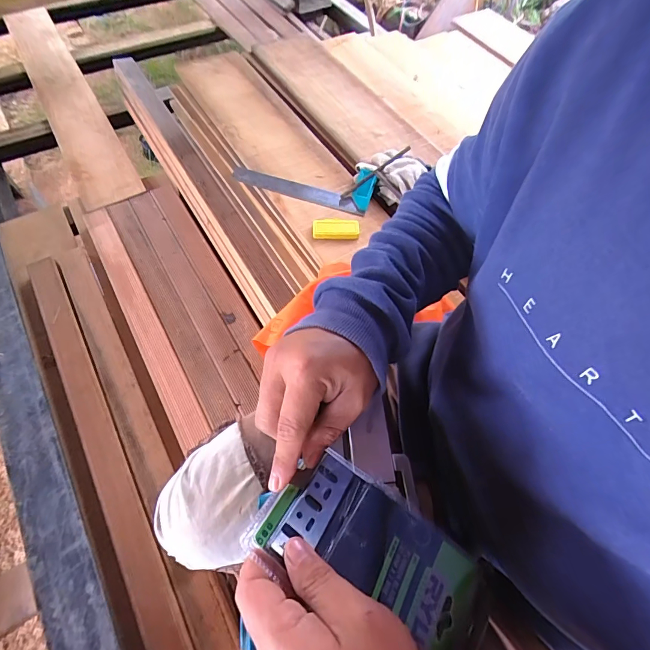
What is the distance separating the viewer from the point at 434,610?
25.9cm

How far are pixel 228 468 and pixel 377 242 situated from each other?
0.843 ft

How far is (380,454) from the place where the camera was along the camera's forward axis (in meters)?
0.318

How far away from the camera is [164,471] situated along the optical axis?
81.5cm

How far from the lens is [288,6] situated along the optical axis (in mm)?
2021

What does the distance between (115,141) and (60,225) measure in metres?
0.447

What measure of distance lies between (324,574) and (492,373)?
188 mm

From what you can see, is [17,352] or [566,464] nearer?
[566,464]

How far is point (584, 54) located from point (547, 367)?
0.582 feet

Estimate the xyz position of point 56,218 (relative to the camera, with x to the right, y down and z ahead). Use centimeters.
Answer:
(-89.7, -35.7, 126.3)

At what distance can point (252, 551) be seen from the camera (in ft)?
0.763

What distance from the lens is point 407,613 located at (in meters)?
0.253

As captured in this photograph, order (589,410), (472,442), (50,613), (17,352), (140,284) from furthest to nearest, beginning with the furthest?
(140,284), (17,352), (50,613), (472,442), (589,410)

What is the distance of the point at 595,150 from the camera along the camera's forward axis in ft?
0.672

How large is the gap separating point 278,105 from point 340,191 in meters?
0.379

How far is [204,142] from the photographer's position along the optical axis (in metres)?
1.022

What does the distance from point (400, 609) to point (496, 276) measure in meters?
0.240

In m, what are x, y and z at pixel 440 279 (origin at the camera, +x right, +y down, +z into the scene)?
(0.110, -0.043, 0.359)

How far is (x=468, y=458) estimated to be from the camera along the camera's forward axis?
0.315 m

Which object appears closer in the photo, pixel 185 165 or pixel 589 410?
pixel 589 410

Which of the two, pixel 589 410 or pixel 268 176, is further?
pixel 268 176

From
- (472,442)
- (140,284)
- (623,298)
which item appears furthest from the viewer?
(140,284)

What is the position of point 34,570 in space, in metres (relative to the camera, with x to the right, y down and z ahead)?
(-0.516, 0.436, 0.672)
